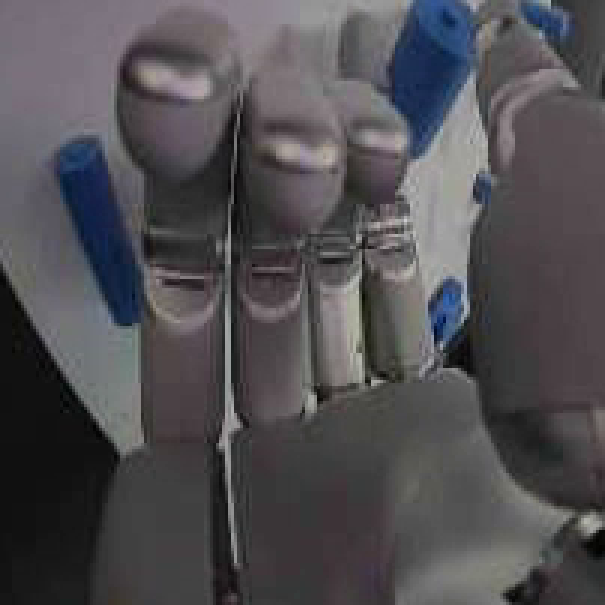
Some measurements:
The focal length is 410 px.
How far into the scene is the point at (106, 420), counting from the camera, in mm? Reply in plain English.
The range from the camera to the point at (106, 420) is 169 mm.
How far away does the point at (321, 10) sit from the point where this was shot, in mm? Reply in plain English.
The depth at the point at (321, 10) is 136 mm.
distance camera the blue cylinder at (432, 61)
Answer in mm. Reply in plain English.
In this image, the depth of the blue cylinder at (432, 61) is roughly 133 mm.
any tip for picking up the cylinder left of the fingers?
grip across its sides, gently
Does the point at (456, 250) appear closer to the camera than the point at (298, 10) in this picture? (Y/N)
N.
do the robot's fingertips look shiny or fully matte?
shiny, with bright highlights
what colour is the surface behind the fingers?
It's a pale grey or off-white.
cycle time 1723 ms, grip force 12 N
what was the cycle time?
The cycle time was 1723 ms.
